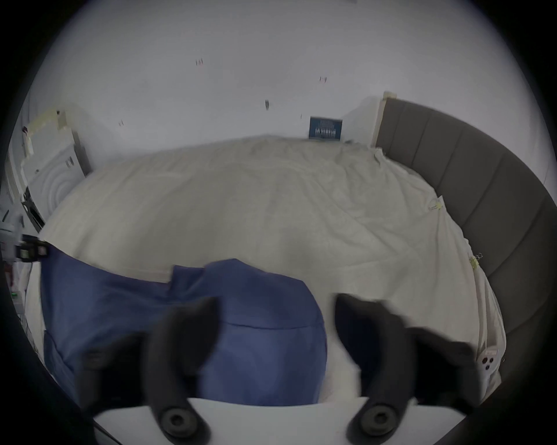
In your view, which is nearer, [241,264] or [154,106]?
[241,264]

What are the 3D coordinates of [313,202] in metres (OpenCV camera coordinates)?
(0.075, -0.045, 0.346)

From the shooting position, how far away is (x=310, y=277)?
0.746ft

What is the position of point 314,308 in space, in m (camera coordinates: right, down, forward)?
(0.048, 0.115, 0.198)

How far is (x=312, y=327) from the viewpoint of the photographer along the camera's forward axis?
0.589 feet

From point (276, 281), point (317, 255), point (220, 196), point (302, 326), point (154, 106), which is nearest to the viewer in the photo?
point (302, 326)

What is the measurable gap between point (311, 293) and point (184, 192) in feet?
1.26

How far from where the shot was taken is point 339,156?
0.55 meters

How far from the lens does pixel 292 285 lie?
22.0 centimetres

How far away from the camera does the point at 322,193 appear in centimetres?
36.6

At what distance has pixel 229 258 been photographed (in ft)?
0.82

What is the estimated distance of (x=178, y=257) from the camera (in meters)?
0.25

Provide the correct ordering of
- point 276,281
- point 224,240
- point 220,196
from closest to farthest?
point 276,281
point 224,240
point 220,196

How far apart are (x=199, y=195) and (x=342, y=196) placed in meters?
0.34

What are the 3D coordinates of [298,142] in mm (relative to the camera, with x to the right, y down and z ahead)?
(88, -358, 673)

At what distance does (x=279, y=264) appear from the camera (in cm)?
24.3

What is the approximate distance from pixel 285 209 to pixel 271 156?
11.13 inches

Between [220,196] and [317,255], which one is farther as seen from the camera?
[220,196]

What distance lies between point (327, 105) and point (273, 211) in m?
0.71

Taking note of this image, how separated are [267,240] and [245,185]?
185 mm

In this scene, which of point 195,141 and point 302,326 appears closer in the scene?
point 302,326

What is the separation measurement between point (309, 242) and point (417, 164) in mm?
520

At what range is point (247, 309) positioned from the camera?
19.2cm
